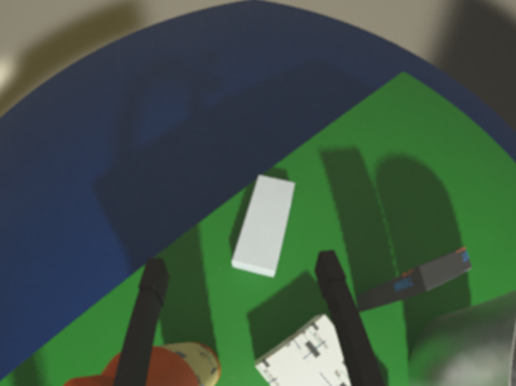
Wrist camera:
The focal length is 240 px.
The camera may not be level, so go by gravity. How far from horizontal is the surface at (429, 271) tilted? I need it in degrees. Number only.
1
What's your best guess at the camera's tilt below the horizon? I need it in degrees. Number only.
57
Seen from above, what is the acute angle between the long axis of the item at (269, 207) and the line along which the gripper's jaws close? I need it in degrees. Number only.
71
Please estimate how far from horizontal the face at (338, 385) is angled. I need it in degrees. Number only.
0
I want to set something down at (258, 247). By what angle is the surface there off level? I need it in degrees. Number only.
0
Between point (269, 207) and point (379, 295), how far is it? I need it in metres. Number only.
0.14
